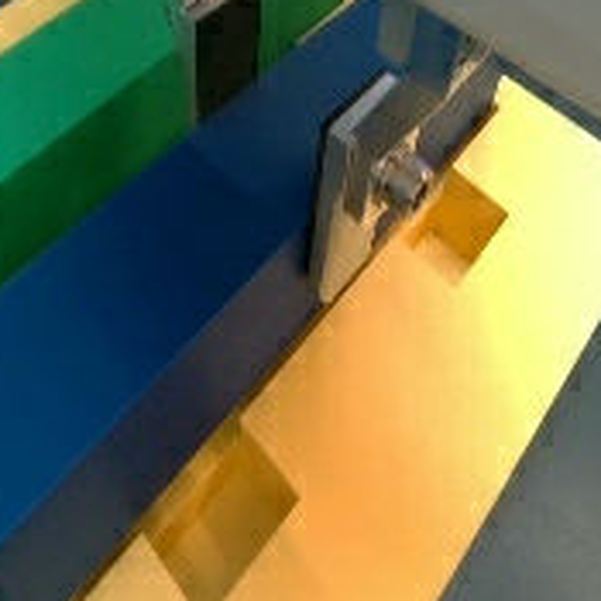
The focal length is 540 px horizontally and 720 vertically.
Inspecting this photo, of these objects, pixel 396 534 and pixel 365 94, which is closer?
pixel 365 94

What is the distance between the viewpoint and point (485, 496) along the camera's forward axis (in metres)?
0.140

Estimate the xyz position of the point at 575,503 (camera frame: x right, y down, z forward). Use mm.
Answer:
(96, 54, 199)

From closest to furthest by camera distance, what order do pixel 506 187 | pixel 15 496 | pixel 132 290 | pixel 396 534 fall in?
pixel 15 496
pixel 132 290
pixel 396 534
pixel 506 187

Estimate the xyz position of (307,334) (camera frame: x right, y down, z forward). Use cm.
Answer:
(0.2, 0.8, 16.2)

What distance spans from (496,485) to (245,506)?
0.224ft

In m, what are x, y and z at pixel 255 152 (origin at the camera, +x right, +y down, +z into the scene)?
(-0.011, -0.027, 0.133)

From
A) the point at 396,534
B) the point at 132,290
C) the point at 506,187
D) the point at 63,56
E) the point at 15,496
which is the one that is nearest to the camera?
the point at 15,496

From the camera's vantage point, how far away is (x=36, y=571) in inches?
3.76

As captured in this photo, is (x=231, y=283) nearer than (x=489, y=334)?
Yes

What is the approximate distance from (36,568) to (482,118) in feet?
0.595

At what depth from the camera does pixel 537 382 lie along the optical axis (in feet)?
0.514

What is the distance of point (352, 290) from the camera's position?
0.544ft

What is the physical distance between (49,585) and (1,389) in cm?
3.2

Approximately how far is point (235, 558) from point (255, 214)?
0.076 meters

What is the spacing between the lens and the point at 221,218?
122 millimetres

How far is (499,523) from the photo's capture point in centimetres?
19.3

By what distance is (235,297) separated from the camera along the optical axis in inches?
4.44

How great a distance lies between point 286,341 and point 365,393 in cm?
2.4

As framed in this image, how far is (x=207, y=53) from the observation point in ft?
0.429

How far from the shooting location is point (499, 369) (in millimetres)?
158

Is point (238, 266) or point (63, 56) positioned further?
point (63, 56)

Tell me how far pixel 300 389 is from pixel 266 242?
0.041 metres
